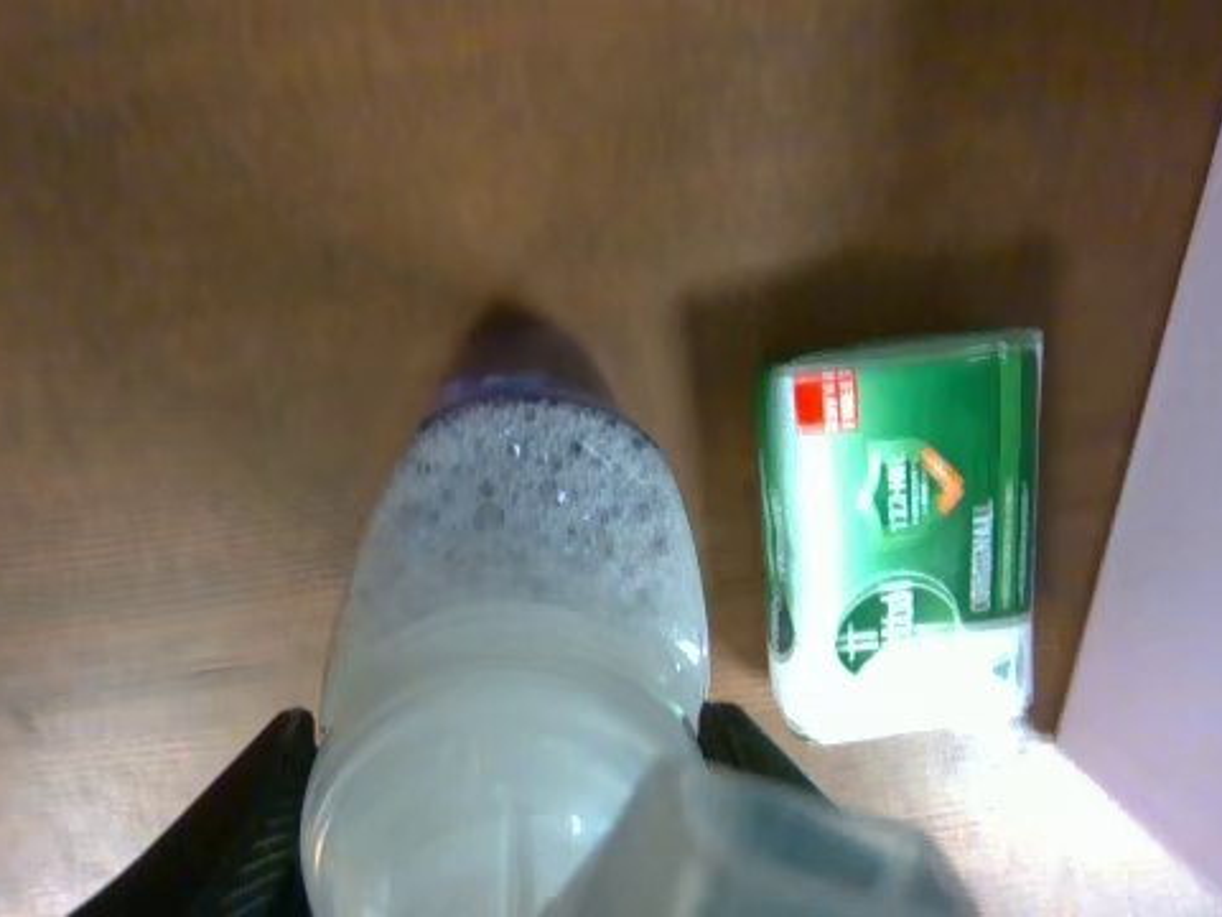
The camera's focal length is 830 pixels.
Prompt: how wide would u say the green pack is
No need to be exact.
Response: 56 mm

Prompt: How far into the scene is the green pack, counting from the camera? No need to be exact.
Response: 169 mm

